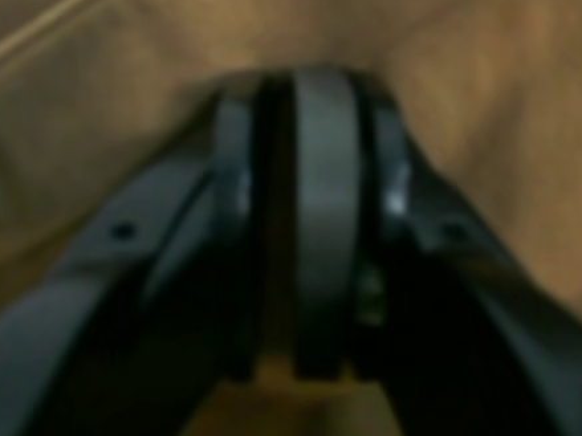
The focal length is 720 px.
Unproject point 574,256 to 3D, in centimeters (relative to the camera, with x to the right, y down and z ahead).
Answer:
(4.7, 0.6, 11.8)

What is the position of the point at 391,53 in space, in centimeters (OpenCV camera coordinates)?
(1.7, -2.7, 11.6)

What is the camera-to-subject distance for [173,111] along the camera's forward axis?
4.53 inches

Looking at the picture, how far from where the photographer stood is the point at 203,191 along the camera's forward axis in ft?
0.31

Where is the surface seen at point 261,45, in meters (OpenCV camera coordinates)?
(-0.005, -0.028, 0.113)

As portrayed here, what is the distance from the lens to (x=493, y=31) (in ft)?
0.38

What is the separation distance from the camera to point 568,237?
0.12 metres

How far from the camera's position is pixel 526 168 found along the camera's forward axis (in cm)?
11.6

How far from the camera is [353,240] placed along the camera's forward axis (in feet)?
0.30

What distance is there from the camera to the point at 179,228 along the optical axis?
0.291 feet

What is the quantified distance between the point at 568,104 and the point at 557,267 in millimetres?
27

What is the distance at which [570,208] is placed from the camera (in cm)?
11.7

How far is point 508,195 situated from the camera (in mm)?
117

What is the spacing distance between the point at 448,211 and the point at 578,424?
3.5cm
